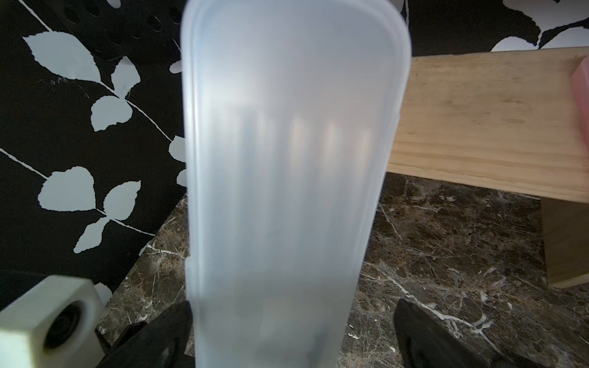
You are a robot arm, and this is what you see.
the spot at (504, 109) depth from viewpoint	250mm.
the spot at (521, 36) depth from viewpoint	365mm.
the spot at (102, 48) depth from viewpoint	406mm.
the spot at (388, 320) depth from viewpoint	342mm.
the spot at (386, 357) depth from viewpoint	318mm.
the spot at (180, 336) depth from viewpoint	84mm.
